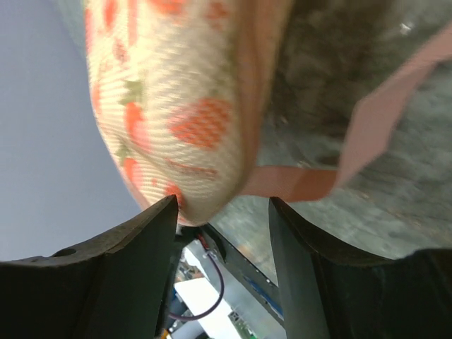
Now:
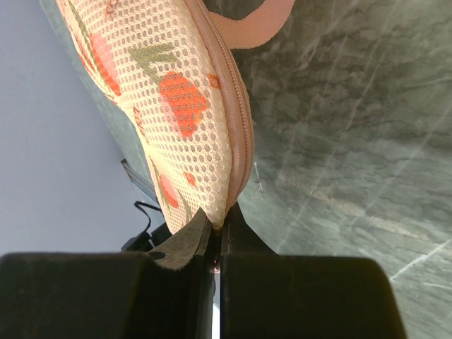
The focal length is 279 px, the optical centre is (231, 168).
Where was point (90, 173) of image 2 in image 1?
[93, 157]
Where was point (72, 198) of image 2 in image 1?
[74, 183]
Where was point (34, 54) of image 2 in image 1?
[28, 23]
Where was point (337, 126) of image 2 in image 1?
[435, 141]
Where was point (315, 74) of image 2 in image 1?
[411, 49]
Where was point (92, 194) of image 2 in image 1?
[95, 180]
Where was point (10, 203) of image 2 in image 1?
[8, 188]
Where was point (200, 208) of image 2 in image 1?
moved
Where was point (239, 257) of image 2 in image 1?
on the gripper
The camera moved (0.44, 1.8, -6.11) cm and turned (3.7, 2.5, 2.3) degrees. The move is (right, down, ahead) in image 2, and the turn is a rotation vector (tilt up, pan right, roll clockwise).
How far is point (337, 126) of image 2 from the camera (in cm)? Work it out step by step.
Match in image 1: (435, 141)
Lens distortion: small
With the camera's turn undone = (435, 141) rotated by (-3.7, -2.5, -2.3) degrees = (415, 152)
Parallax in x = 415 − 337 = 78 px
Pixels from centre = 415 − 231 = 184 px
Depth = (focal length × move right − pixels from centre × move ahead) / parallax = (279 × 0.44 − 184 × (-6.11)) / 78 = (122.76 − (-1124.24)) / 78 = 1247 / 78 = 16.0 cm
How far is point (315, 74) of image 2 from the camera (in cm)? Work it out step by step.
Match in image 1: (411, 49)
Lens distortion: small
With the camera's turn undone = (411, 49) rotated by (-3.7, -2.5, -2.3) degrees = (386, 66)
Parallax in x = 386 − 315 = 71 px
Pixels from centre = 386 − 231 = 155 px
Depth = (focal length × move right − pixels from centre × move ahead) / parallax = (279 × 0.44 − 155 × (-6.11)) / 71 = (122.76 − (-947.05)) / 71 = 1069.81 / 71 = 15.1 cm
